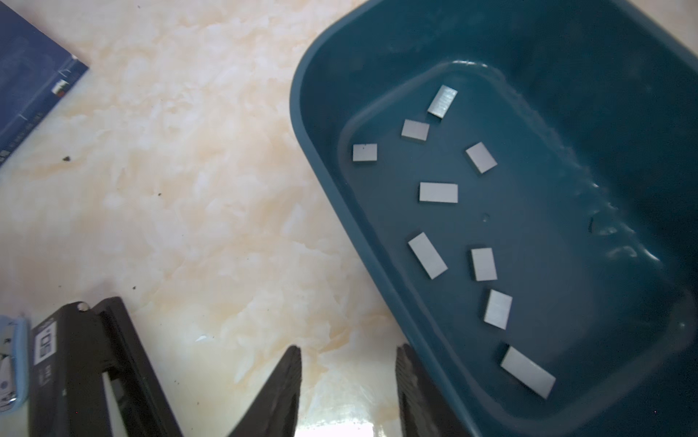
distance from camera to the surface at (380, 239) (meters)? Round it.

approx. 0.16 m

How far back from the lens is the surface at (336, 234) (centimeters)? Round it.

approx. 17 cm

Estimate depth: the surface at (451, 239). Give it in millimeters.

approx. 161 mm

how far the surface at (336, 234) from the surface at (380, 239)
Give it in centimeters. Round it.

approx. 3 cm

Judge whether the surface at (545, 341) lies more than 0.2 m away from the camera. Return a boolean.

false

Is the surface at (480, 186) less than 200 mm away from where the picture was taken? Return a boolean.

true

